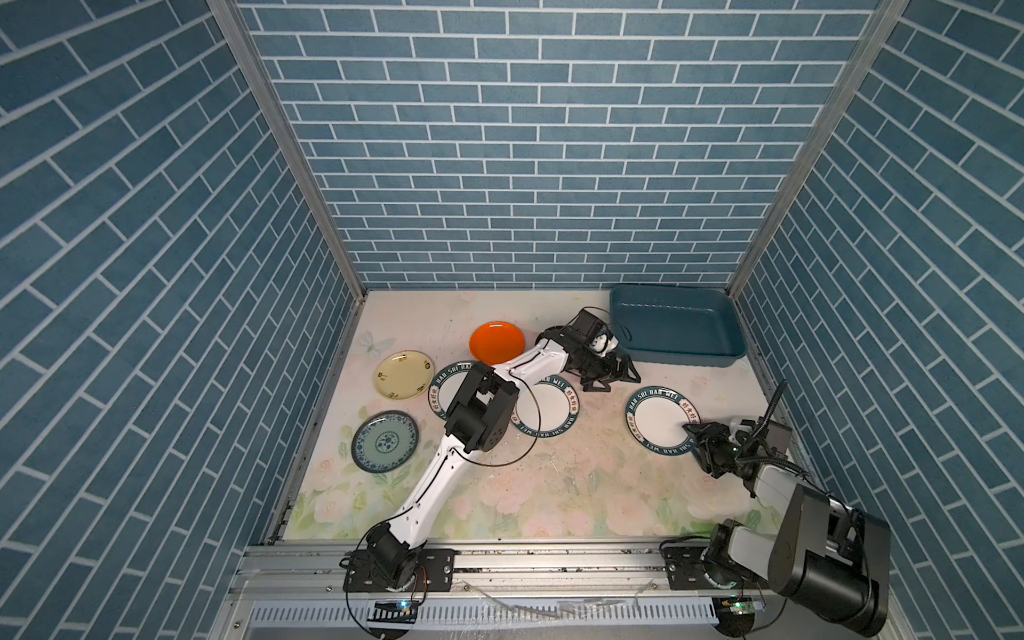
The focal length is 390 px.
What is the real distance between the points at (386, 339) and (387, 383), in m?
0.15
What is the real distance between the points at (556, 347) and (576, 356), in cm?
5.4
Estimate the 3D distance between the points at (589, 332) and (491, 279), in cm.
48.2
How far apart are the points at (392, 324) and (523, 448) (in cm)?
55.1
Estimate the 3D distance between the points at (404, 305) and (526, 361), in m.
0.67
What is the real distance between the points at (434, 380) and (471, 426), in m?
0.41
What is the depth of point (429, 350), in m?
1.10
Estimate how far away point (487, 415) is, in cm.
63.9
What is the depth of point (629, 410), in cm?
96.5
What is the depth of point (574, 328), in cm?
87.5
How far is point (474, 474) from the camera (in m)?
0.88
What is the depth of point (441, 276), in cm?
125.3
